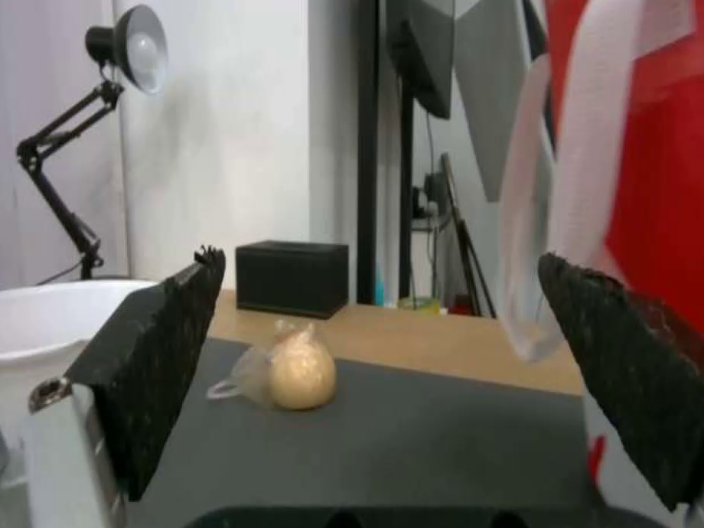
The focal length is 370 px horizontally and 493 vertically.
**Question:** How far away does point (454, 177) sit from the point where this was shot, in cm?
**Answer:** 277.1 cm

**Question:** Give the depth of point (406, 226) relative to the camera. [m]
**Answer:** 1.437 m

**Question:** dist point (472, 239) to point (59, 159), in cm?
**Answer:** 244.9 cm

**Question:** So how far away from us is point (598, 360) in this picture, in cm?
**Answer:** 10.0 cm

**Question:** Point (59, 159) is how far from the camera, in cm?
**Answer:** 100.1 cm

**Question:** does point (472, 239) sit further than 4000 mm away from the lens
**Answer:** no

